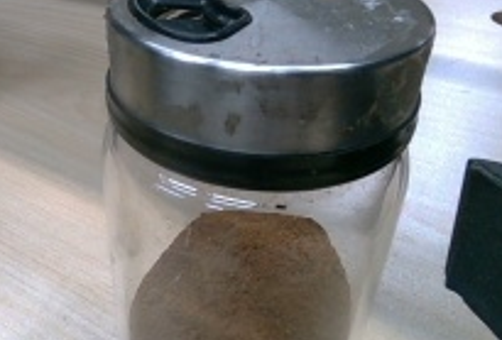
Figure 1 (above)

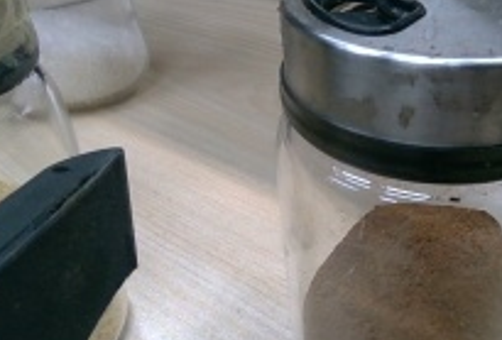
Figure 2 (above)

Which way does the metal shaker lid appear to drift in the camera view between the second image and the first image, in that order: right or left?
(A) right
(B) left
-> (B) left
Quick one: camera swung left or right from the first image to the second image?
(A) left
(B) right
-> (A) left
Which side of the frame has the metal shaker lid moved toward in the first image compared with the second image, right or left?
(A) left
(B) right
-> (A) left
